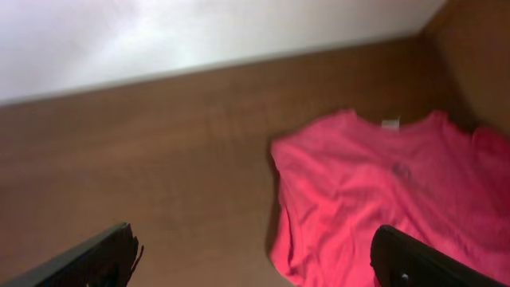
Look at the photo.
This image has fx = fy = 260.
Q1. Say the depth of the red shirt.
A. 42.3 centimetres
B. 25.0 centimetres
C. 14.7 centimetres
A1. A. 42.3 centimetres

